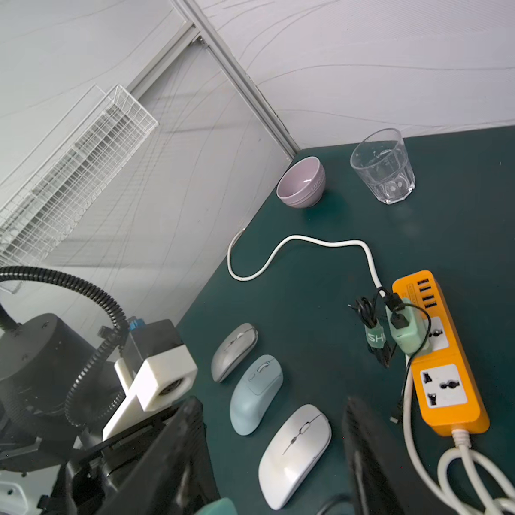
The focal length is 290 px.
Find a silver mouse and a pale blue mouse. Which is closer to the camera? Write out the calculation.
Silver mouse: at (237, 346), depth ≈ 51.5 cm
Pale blue mouse: at (256, 389), depth ≈ 42.0 cm
Depths: 42.0 < 51.5
Closer to the camera: pale blue mouse
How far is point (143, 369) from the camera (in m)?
0.177
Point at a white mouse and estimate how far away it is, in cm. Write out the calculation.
Position in the image: (299, 442)
Opposite edges: (271, 440), (310, 470)
Span in the image = sqrt((310 - 271)^2 + (470 - 440)^2) = 49 px
Physical span ≈ 5.6 cm
Distance from the camera = focal length * physical span / span in the image = 290 * 5.6 / 49 = 33.1 cm
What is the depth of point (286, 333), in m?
0.488
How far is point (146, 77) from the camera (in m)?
0.640
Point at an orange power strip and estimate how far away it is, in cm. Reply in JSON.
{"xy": [451, 404], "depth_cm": 26.6}
